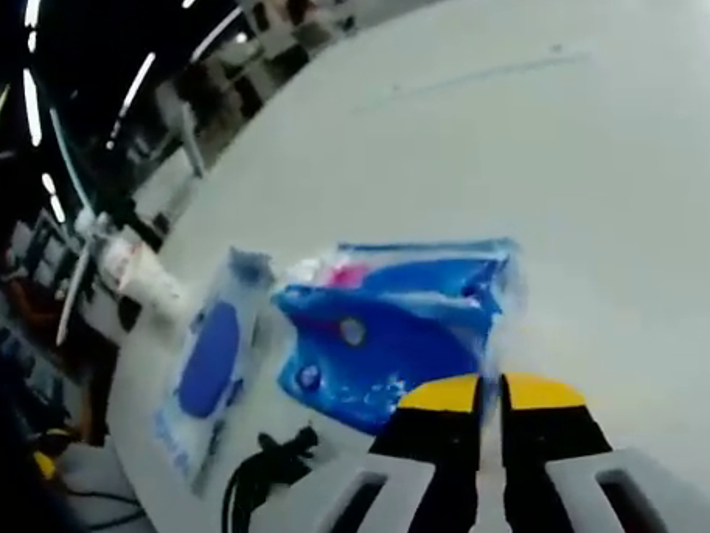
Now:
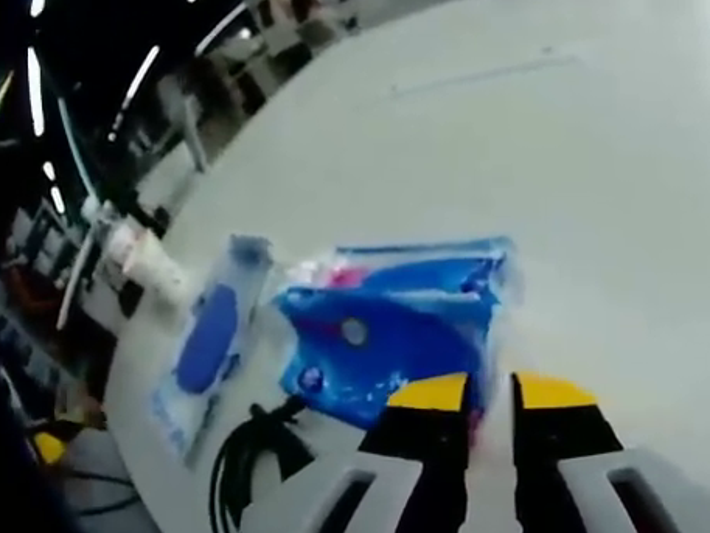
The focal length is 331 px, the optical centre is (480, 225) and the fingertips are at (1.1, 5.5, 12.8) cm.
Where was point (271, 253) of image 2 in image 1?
[272, 268]
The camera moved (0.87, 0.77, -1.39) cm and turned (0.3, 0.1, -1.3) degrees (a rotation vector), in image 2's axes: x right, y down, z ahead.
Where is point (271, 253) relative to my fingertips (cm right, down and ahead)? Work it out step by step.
Match in image 1: (272, 268)
Lens distortion: too large to triangulate
Depth ≈ 25.2 cm
Right of the camera ≈ -18.8 cm
Down from the camera ≈ 2.5 cm
From the fingertips = (right, down, depth) - fingertips = (-18.8, 2.5, 25.2) - (1.1, 5.5, 12.8) = (-19.9, -3.0, 12.4) cm
If I closed now, would that point be between the fingertips? no
